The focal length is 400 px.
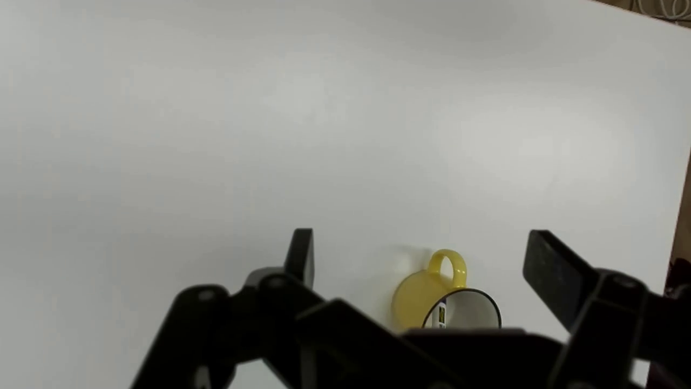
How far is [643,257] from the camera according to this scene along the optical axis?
0.60 metres

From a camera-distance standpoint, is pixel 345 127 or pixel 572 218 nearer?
pixel 345 127

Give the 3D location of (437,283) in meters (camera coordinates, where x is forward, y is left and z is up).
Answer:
(0.436, -0.098, -0.096)

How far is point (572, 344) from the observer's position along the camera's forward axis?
0.269ft

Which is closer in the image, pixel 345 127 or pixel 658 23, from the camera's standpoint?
pixel 345 127

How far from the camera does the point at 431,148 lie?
47.1 centimetres

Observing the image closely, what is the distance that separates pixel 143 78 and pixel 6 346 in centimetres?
28.1

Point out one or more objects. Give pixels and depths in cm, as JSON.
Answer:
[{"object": "marker", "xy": [442, 314], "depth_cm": 43.7}, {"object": "cup", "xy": [413, 297], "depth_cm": 43.6}]

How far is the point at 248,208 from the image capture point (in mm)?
418

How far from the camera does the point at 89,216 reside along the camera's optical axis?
14.86 inches

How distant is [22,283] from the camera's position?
1.210ft

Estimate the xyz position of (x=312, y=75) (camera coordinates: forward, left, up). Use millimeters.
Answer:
(421, 38, 128)

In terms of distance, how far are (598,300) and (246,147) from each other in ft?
1.19

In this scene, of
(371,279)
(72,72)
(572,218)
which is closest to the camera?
(72,72)

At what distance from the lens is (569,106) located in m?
0.52

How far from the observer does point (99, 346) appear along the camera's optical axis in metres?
0.39

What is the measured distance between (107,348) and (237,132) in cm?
25.2

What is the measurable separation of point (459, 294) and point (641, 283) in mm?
361
